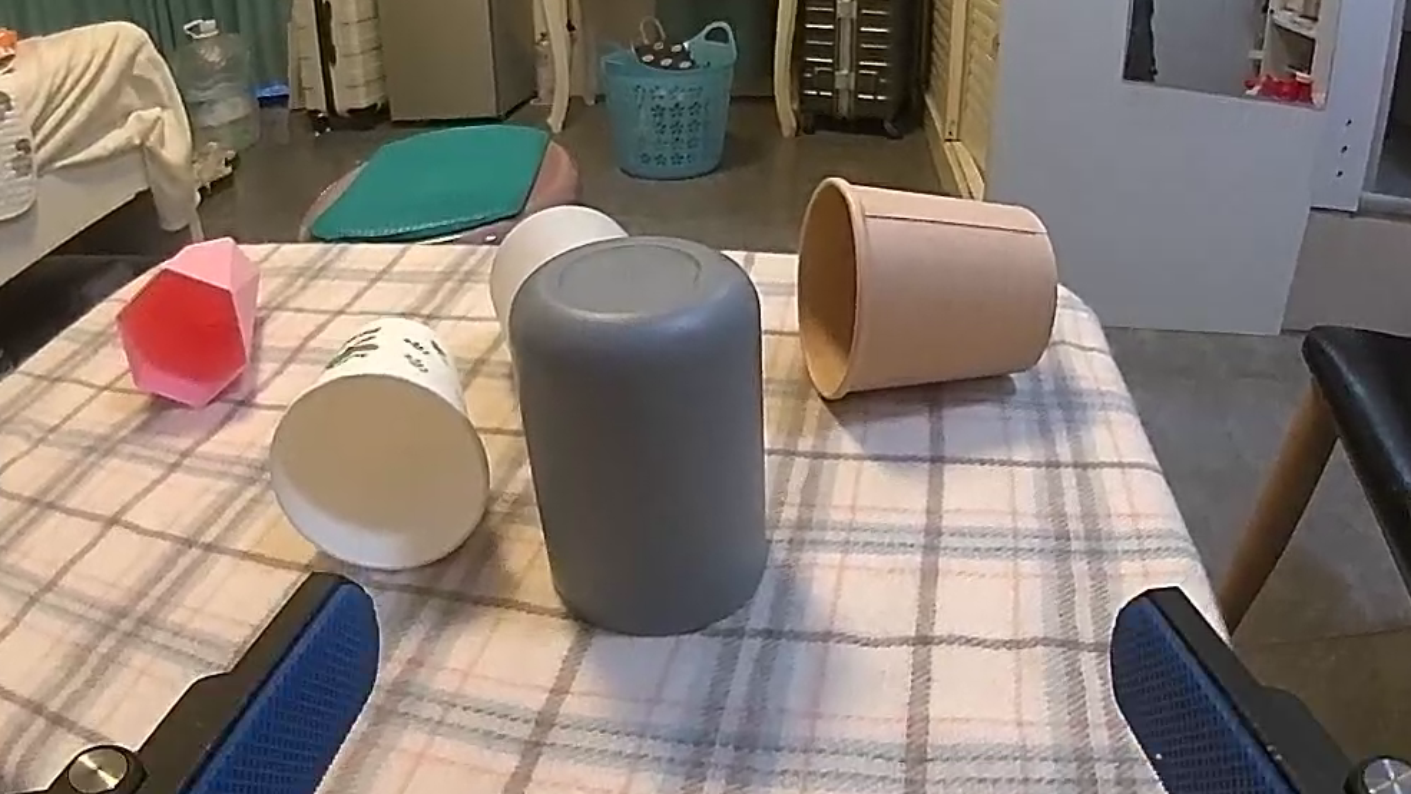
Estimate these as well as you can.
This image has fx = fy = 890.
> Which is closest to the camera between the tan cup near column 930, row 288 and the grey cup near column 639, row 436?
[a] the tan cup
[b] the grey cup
b
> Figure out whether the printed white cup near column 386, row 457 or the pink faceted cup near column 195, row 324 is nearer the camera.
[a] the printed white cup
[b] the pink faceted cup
a
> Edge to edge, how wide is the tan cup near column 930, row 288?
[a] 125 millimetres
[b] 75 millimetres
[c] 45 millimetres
b
